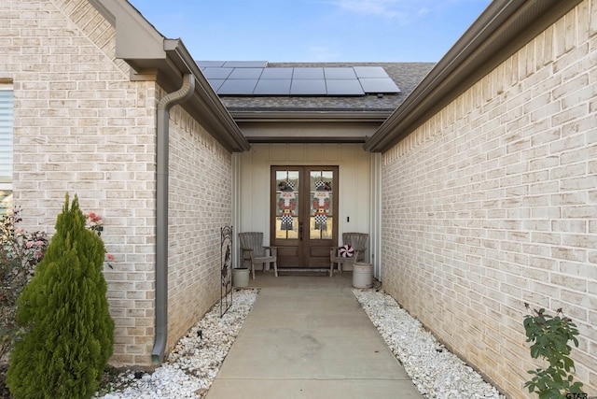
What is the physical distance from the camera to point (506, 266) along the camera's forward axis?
2.50 meters

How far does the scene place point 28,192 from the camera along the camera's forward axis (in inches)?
118

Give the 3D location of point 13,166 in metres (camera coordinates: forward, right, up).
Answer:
(3.01, -2.42, 0.28)

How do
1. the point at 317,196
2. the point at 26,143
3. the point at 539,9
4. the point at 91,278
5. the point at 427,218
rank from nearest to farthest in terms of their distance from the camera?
the point at 539,9, the point at 91,278, the point at 26,143, the point at 427,218, the point at 317,196

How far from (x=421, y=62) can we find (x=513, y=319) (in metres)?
9.43

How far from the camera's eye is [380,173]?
707 cm

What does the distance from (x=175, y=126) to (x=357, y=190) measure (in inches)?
199

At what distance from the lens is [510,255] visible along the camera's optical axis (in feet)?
8.05

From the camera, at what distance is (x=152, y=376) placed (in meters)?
2.85

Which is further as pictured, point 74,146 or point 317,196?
point 317,196

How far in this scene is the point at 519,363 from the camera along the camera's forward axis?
2.35 metres

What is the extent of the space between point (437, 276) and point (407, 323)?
0.86 meters

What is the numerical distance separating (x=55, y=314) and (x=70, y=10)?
2.48m

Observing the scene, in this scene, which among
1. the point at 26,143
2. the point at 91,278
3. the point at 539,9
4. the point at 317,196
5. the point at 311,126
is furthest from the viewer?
the point at 317,196

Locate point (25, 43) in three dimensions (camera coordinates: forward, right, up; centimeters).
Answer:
(303, -233, 133)

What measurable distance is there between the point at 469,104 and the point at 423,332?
2.48 m

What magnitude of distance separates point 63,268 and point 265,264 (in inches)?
218

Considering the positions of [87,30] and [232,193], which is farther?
[232,193]

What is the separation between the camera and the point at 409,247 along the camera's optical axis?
15.8ft

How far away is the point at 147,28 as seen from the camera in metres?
2.69

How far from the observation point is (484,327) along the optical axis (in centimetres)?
278

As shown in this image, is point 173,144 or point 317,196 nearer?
point 173,144

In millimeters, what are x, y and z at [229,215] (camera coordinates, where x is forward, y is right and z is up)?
(6539, -1265, -293)
